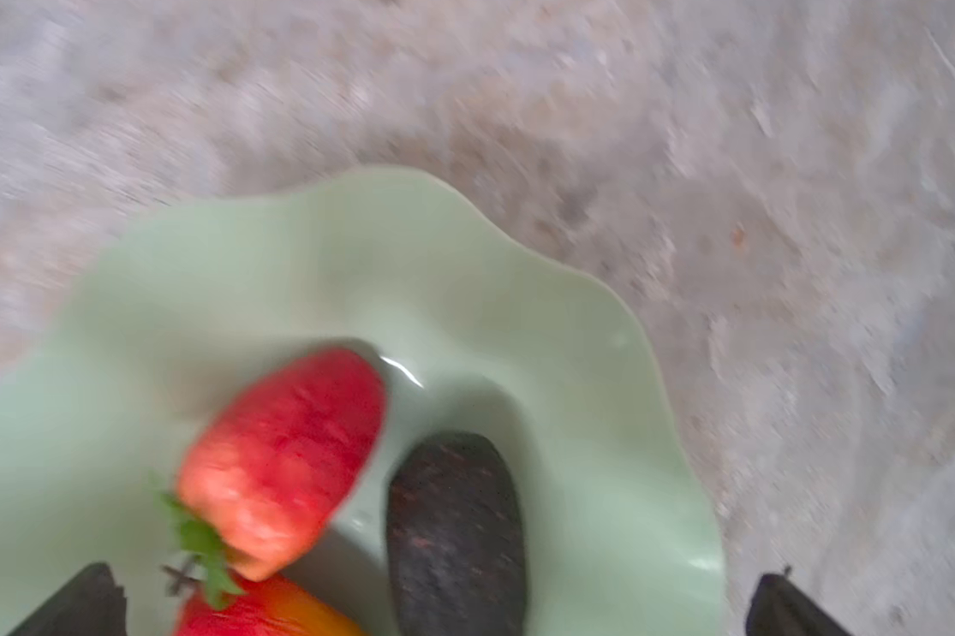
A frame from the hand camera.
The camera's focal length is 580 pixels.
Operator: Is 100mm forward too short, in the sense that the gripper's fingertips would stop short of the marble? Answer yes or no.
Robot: Yes
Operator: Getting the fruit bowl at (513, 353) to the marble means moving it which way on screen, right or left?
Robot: Right
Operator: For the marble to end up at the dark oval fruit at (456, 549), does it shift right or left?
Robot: Left
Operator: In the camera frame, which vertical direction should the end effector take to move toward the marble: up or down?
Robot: Up
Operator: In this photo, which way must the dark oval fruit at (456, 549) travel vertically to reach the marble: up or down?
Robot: Up
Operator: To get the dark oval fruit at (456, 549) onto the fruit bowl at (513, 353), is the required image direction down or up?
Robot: Up
